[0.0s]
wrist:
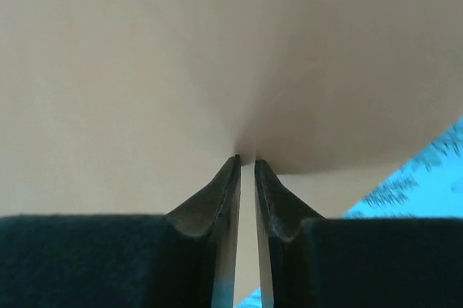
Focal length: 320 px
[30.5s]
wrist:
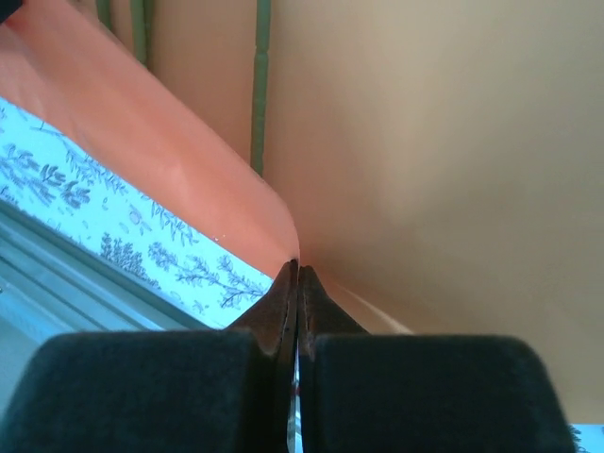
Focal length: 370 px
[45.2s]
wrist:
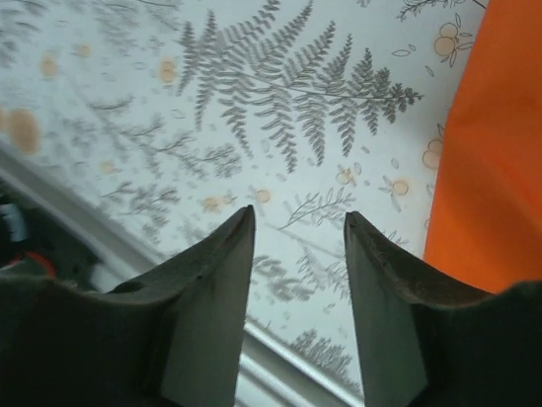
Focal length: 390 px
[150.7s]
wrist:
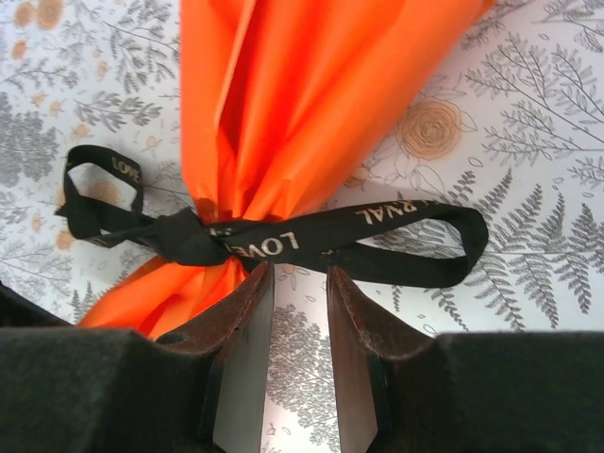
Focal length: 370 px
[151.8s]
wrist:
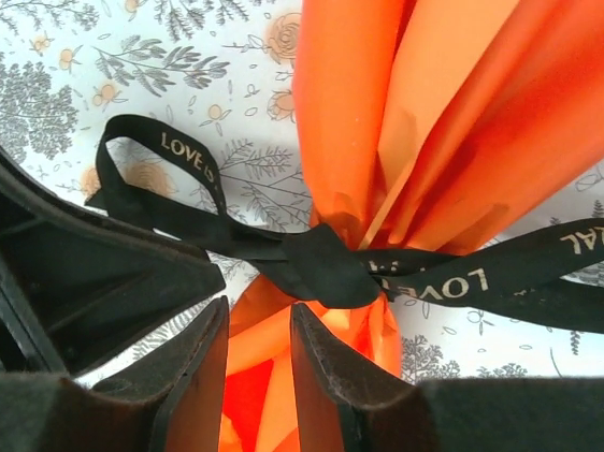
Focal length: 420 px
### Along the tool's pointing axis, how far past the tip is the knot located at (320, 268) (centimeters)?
3.5 cm.

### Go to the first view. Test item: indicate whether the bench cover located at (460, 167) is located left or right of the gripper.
Right.

